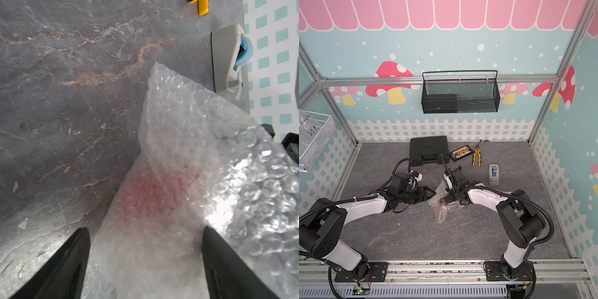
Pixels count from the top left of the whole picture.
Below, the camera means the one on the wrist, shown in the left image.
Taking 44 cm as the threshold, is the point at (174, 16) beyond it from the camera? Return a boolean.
false

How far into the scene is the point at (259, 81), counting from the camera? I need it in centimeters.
It's 58.4 cm away.

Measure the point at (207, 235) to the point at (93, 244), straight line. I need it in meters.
Roughly 0.099 m.

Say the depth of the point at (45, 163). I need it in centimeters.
Roughly 11.5 cm.

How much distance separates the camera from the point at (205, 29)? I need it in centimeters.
Somewhere near 31.8 cm.

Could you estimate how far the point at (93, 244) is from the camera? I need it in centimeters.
14.2 cm, roughly.

